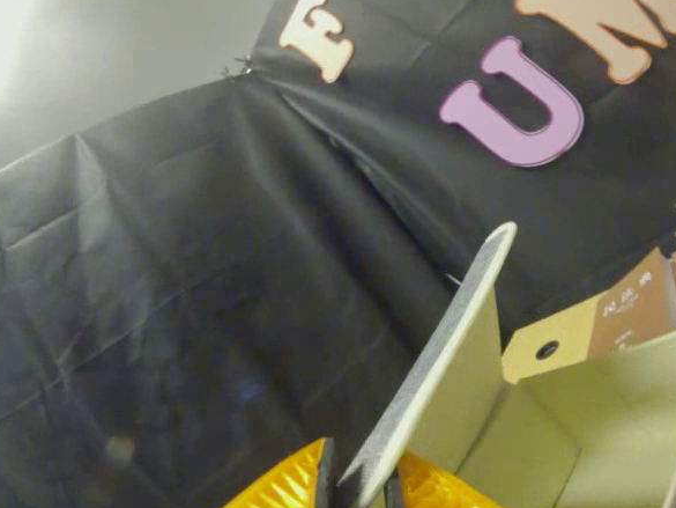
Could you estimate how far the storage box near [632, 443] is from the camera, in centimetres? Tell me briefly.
The camera sees the storage box near [632, 443] at a depth of 26.8 centimetres.
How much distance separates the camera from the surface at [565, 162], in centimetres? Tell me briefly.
The camera sees the surface at [565, 162] at a depth of 81.6 centimetres.
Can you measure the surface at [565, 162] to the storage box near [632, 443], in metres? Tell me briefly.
Straight-line distance, the surface at [565, 162] to the storage box near [632, 443]: 0.789 metres.
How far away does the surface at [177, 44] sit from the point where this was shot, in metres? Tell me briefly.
The z-distance from the camera to the surface at [177, 44] is 1.355 metres.
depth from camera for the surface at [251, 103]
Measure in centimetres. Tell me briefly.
From the viewpoint of this photo, the surface at [251, 103] is 131.7 centimetres away.
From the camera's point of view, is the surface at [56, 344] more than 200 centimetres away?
No.
